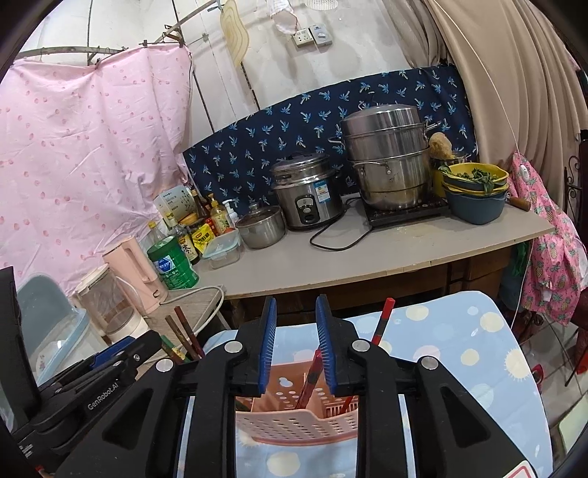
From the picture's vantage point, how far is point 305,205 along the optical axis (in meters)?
0.793

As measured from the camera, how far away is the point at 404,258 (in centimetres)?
52.6

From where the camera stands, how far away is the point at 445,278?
0.618 meters

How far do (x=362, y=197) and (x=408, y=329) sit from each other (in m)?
0.521

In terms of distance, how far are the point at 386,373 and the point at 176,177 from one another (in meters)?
1.260

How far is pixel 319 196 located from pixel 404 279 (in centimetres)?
40.0

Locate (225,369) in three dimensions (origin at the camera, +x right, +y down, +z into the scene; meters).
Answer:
(-0.023, 0.040, 0.065)

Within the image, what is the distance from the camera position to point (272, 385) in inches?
10.34

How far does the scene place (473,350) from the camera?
0.267m

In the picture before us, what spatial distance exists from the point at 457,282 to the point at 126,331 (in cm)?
103.8

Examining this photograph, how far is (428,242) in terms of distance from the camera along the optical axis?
1.786 feet

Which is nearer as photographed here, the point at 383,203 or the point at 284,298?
the point at 383,203

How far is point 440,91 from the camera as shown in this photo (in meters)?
0.652

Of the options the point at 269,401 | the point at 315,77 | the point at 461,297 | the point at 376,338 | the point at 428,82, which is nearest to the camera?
the point at 376,338

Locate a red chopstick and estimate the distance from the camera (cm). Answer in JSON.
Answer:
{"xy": [311, 375], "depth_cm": 16.0}

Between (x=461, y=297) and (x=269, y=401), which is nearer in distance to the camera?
(x=269, y=401)

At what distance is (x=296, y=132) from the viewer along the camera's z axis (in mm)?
930

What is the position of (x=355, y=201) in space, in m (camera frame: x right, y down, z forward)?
(0.274, -0.210, 1.005)
